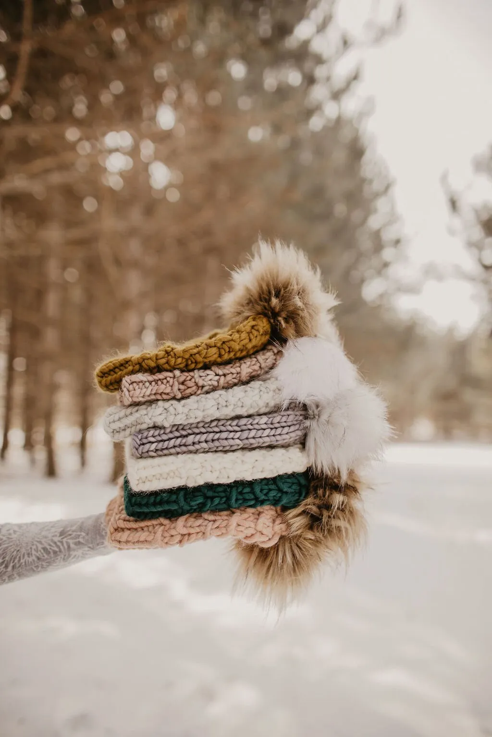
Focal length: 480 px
Could you estimate how far the brown faux fur pom pom located at [307, 540] is from the camera?
Options: 49 cm | 29 cm | 18 cm
-> 49 cm
Less than 110 cm from the camera: is that where the stack of knit hat is?
Options: Yes | No
-> Yes
what is distance of the white faux fur pom pom located at [347, 430] to the camera
Options: 25 cm | 47 cm
-> 47 cm
What's the distance to the surface at [189, 469] from the camera position?
Options: 209 cm | 98 cm | 46 cm
-> 46 cm
How far is the surface at [330, 525] from where the picture was taken?
Options: 24 cm | 49 cm
-> 49 cm
Along the viewing direction, how far away is the surface at [281, 416]?
Options: 47 cm | 94 cm | 24 cm
-> 47 cm
camera to the surface at [284, 460] distance pls
Options: 30 cm | 47 cm | 74 cm | 19 cm
-> 47 cm
